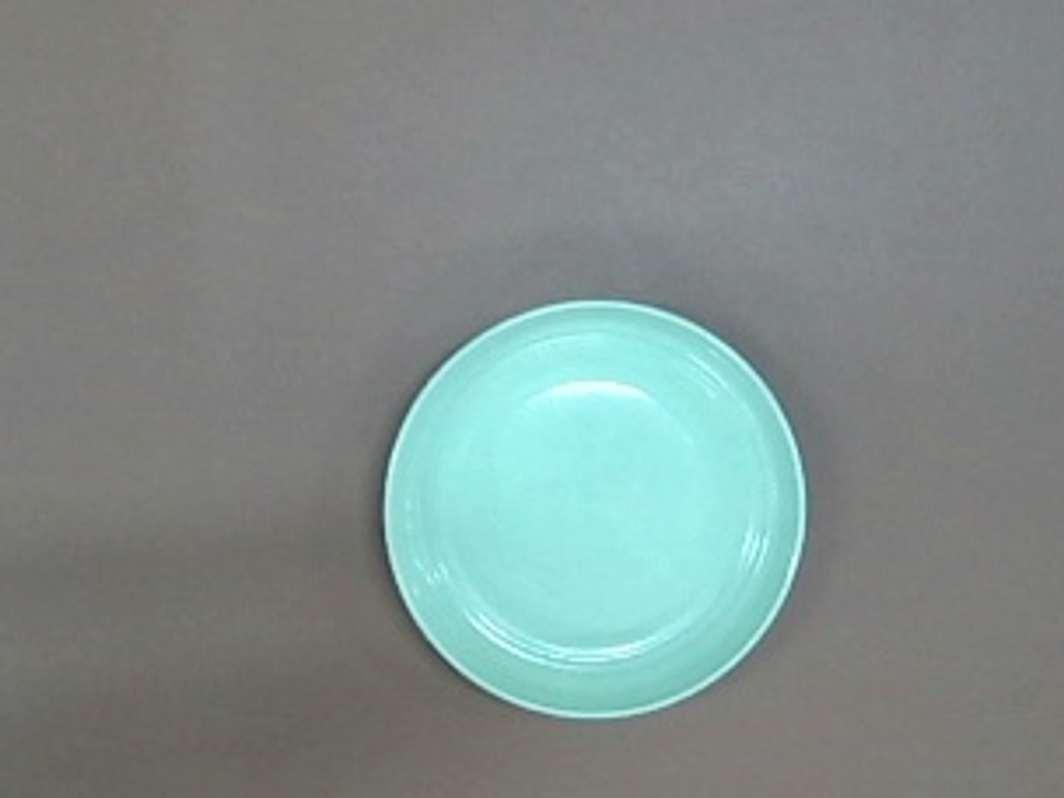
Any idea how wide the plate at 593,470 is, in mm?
197 mm, roughly.
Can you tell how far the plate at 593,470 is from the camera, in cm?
The plate at 593,470 sits about 65.4 cm away.
